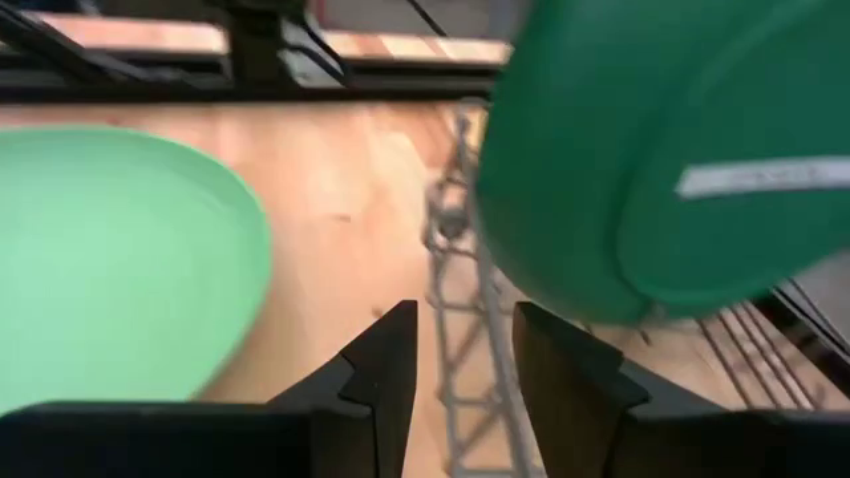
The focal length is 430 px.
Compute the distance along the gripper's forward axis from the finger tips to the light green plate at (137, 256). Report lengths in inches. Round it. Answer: approximately 6 inches
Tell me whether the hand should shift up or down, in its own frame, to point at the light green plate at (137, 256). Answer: down
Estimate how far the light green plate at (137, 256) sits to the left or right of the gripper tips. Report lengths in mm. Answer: 201 millimetres left
